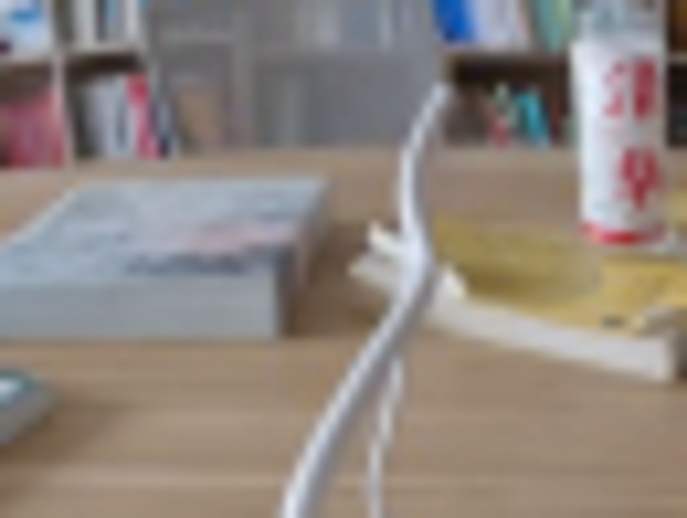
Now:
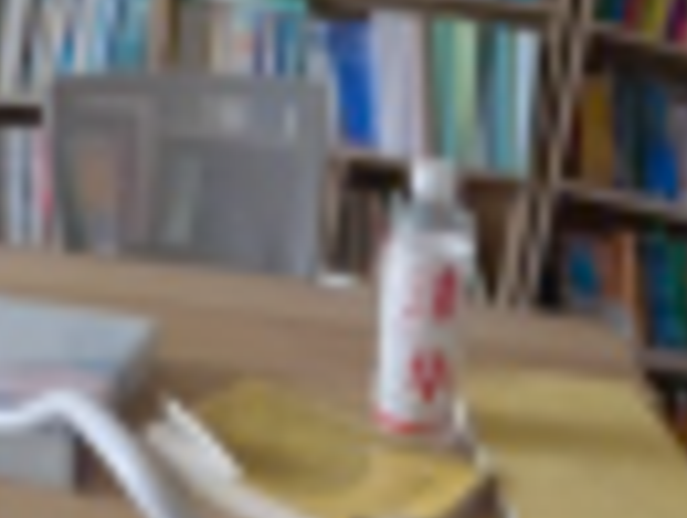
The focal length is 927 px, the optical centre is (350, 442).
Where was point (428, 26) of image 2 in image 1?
out of view
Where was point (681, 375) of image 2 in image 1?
out of view
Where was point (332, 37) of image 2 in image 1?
out of view
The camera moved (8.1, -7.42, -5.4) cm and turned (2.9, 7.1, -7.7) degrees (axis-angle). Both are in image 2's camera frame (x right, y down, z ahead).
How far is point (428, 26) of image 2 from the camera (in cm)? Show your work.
Same point in image 1: out of view, so can't triangulate
Depth by eye ~ 170.9 cm
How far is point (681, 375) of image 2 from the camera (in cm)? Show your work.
Same point in image 1: out of view, so can't triangulate
Depth by eye ~ 200.3 cm
